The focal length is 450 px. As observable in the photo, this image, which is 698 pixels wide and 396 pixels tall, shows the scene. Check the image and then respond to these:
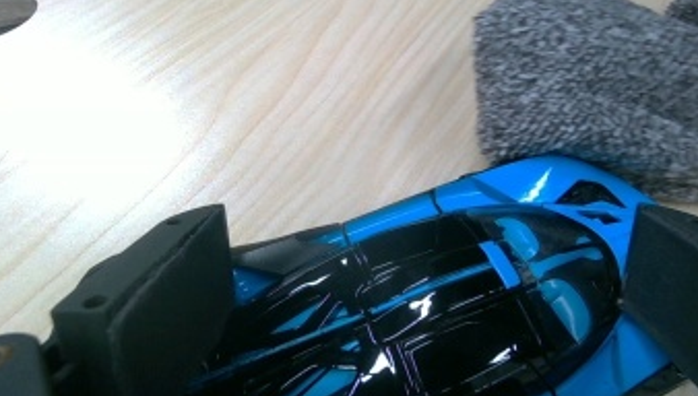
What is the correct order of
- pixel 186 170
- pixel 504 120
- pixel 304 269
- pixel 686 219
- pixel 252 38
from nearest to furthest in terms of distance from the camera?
pixel 686 219, pixel 304 269, pixel 504 120, pixel 186 170, pixel 252 38

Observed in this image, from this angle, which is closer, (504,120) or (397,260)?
(397,260)

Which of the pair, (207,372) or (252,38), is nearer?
(207,372)

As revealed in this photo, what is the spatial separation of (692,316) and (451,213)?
53mm

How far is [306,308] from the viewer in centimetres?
8.9

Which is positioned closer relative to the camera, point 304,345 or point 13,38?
point 304,345

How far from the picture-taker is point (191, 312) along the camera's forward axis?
0.074 m

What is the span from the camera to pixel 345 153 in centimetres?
16.0

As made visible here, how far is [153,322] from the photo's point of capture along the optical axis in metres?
0.065

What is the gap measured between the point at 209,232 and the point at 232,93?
0.380 ft

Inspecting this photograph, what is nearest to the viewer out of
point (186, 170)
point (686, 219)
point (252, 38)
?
point (686, 219)

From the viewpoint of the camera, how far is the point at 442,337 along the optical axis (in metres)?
0.078

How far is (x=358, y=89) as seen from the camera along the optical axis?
0.181 m

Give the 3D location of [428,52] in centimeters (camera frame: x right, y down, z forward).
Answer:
(3.5, -6.4, 19.4)

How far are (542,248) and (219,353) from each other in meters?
0.071

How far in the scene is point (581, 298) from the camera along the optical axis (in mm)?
84

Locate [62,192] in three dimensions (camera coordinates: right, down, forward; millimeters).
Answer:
(-96, -2, 158)

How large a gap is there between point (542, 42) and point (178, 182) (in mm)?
124

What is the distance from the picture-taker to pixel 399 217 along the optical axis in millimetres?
110

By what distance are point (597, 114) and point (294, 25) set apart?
0.146 metres

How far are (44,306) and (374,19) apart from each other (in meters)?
0.171

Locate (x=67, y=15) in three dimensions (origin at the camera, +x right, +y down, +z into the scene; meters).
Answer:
(-0.137, -0.089, 0.229)

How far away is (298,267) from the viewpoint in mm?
95
